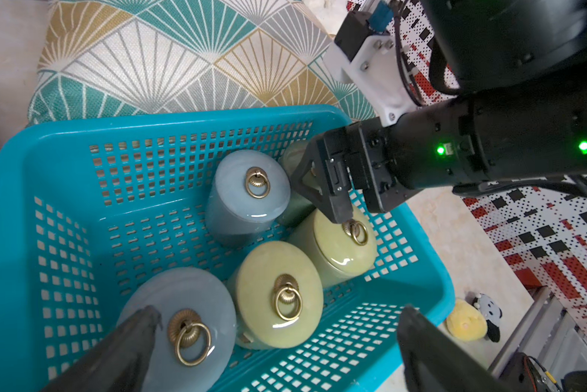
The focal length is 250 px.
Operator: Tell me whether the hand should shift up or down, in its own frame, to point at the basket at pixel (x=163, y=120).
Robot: up
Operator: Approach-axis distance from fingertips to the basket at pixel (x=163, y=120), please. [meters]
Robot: 0.167
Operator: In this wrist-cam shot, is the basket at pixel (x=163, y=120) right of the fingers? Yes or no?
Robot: no
